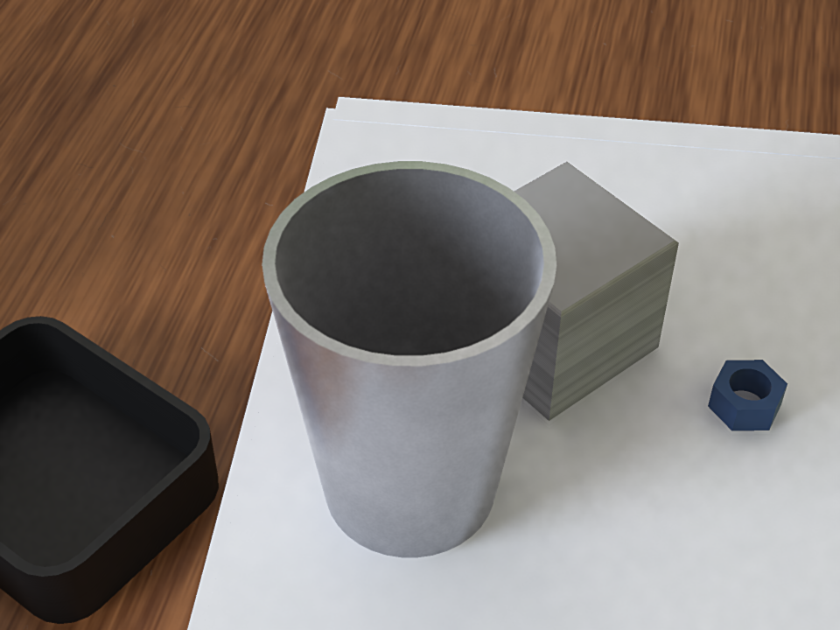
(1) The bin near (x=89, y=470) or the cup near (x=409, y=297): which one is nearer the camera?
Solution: The cup
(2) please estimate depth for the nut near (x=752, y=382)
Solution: 409 millimeters
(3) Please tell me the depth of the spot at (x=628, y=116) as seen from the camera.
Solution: 1145 millimeters
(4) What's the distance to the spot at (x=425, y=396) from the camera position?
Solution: 308 millimeters
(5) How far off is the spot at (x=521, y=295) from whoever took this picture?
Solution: 343 millimeters
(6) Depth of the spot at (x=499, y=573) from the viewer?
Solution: 368 millimeters
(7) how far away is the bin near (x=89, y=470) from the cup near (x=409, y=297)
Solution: 566 millimeters
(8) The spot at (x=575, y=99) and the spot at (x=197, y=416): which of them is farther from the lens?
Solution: The spot at (x=575, y=99)
